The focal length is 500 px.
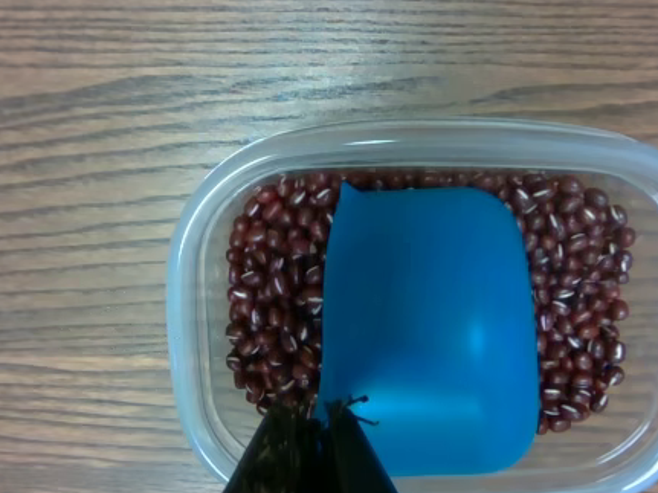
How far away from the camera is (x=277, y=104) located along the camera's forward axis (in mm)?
197

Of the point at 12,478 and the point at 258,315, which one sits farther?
the point at 12,478

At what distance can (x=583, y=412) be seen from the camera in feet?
0.559

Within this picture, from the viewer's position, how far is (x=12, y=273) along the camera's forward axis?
0.208 metres

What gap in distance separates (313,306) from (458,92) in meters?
0.105

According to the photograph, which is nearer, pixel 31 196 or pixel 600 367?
pixel 600 367

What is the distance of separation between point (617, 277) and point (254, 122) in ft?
0.471

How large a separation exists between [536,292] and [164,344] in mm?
153

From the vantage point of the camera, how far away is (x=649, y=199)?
0.149 m

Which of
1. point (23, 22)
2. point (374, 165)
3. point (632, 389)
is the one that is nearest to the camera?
point (374, 165)

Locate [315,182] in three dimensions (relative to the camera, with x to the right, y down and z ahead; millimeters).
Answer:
(-4, -21, 161)

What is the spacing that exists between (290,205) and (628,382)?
17.0 cm

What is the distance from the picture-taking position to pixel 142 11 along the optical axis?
190 mm

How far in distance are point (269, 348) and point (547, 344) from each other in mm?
96

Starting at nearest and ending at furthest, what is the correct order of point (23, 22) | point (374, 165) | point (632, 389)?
point (374, 165)
point (23, 22)
point (632, 389)

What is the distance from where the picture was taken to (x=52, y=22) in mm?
190

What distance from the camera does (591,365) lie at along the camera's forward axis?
6.70 inches

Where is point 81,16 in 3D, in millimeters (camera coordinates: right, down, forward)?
(-96, -89, 189)

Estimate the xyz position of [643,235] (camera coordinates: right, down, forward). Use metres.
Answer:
(0.100, -0.003, 0.157)

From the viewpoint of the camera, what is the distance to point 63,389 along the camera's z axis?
21.8 centimetres

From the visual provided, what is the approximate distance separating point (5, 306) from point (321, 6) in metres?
0.182

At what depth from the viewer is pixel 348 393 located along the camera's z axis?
119 mm

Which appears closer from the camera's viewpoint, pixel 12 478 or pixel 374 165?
pixel 374 165
